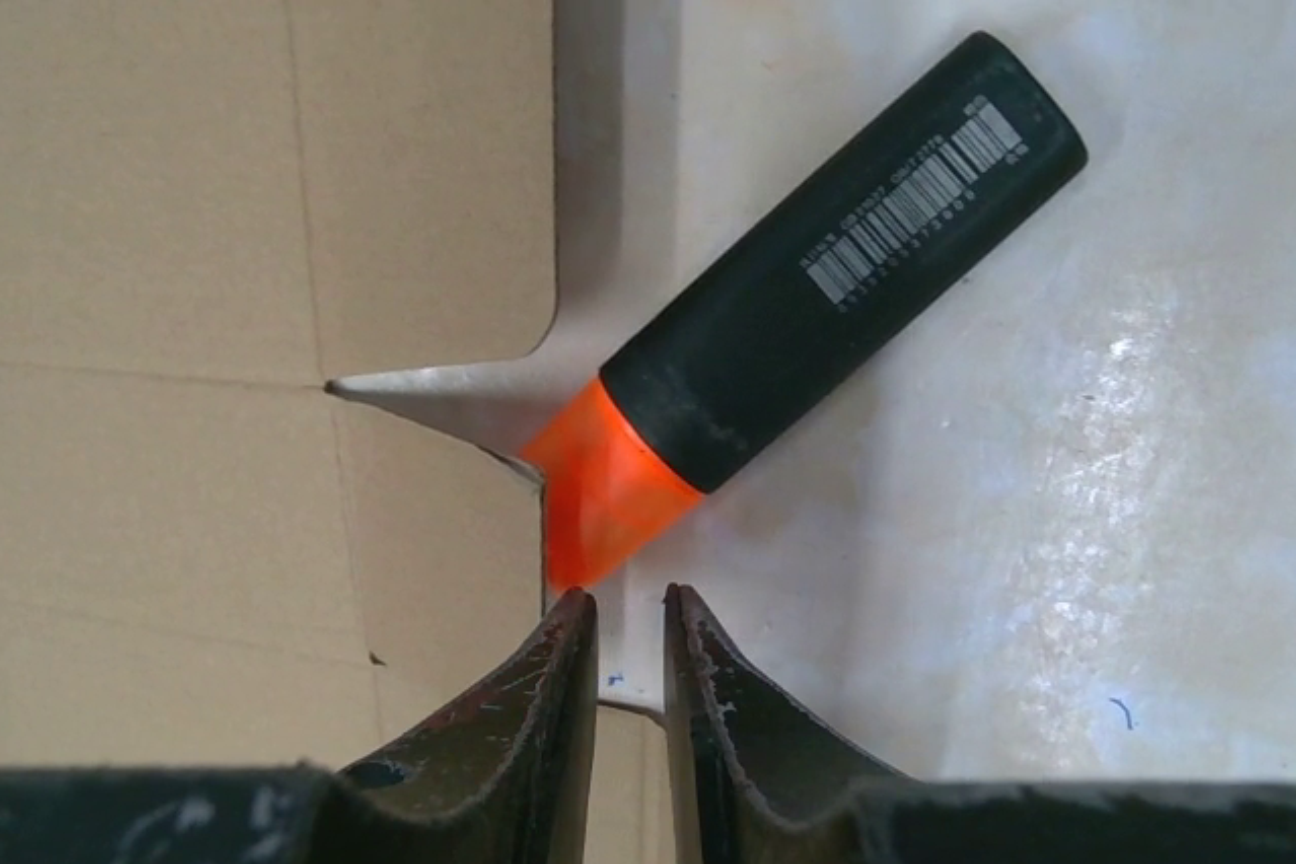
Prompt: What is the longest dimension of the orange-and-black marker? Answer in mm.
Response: 100 mm

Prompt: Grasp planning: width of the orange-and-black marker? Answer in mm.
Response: 26 mm

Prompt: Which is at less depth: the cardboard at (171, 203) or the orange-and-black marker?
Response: the orange-and-black marker

